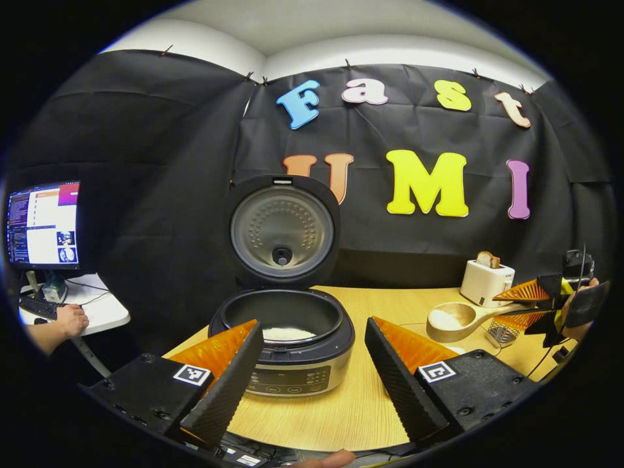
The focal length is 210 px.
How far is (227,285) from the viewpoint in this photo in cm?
95.6

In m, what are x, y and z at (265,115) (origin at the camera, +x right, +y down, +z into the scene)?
(-0.254, -0.723, 0.918)

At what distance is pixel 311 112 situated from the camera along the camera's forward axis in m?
0.846

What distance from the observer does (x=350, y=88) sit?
2.504 feet

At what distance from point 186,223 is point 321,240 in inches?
27.16

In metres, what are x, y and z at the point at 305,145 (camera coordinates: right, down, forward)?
(-0.030, -0.463, 0.868)

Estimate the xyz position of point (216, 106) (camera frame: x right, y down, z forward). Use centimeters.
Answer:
(-49.6, -74.4, 78.7)

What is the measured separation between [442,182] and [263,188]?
2.222 feet

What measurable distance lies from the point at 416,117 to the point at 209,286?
50.87 inches

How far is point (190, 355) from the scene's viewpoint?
79mm

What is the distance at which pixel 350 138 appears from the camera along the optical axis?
2.615ft

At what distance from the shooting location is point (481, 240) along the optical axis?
62.3 cm

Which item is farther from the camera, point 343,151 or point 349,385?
point 343,151

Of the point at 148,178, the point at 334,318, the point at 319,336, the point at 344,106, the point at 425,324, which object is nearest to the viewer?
the point at 319,336

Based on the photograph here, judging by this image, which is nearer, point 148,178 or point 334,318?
point 334,318

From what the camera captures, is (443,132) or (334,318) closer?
(334,318)

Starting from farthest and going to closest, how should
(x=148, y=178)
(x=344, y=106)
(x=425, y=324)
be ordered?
(x=344, y=106) > (x=148, y=178) > (x=425, y=324)

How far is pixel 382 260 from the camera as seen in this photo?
2.562 feet

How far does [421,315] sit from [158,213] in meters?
1.060

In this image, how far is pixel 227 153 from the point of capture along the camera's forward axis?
0.904m

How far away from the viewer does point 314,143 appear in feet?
2.803

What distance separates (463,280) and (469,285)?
1.90 inches

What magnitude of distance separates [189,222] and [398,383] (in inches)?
37.22
